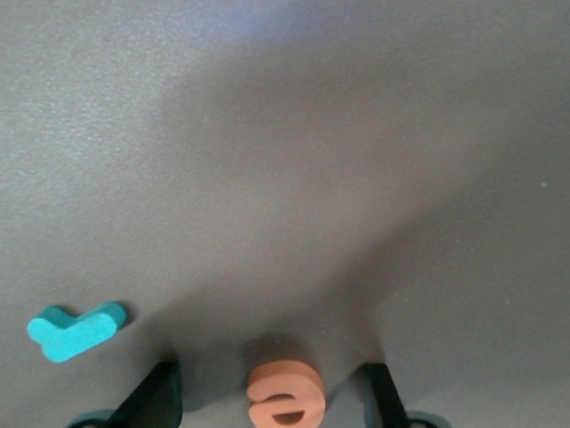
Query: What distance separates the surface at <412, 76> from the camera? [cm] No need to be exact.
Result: Seen from the camera, the surface at <412, 76> lies at a depth of 12 cm.
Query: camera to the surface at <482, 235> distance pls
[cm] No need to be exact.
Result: The estimated depth of the surface at <482, 235> from the camera is 14 cm.
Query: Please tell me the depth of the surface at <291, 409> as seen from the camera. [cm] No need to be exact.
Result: The distance between the lens and the surface at <291, 409> is 15 cm.
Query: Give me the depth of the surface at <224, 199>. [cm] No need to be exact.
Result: As far as I can tell, the surface at <224, 199> is 14 cm from the camera.
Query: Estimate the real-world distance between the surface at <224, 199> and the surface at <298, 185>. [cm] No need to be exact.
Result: The actual distance between the surface at <224, 199> and the surface at <298, 185> is close to 2 cm.
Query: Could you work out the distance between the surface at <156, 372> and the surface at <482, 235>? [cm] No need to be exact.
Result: The surface at <482, 235> lies at a distance from the surface at <156, 372> of about 11 cm.
